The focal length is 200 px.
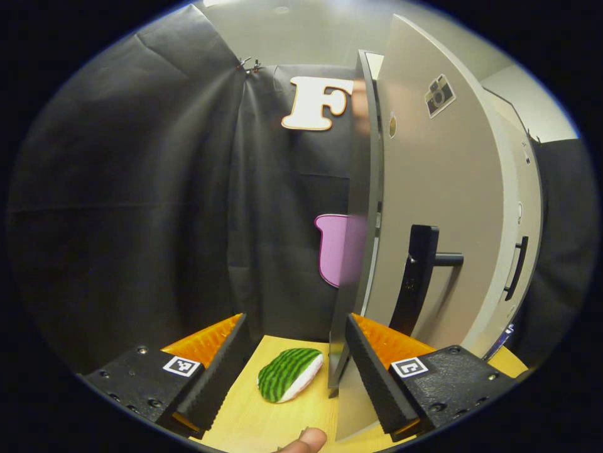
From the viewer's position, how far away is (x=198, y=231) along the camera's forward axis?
468 mm

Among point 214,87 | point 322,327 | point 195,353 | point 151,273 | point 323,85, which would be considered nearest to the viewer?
point 195,353

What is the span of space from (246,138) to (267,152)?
0.350 feet

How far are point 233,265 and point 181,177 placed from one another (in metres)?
0.375

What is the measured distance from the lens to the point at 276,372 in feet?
1.326

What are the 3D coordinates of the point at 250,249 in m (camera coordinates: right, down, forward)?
(-0.177, 0.090, 0.673)

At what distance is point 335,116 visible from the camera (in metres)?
0.609

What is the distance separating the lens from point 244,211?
651 millimetres

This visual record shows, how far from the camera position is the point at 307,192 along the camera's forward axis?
669 millimetres

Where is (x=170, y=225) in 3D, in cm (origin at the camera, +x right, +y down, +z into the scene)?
(-27.7, -0.3, 36.1)

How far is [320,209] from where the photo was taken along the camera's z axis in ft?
2.213

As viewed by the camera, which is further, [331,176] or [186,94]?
[331,176]

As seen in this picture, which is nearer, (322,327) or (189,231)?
(189,231)

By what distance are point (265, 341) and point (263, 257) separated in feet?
1.362

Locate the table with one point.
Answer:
(249, 421)

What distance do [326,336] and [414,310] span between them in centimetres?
79.5

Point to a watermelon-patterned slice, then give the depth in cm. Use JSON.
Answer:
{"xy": [289, 374], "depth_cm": 39.2}

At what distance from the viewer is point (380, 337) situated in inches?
3.84

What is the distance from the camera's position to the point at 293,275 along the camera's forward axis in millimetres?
711
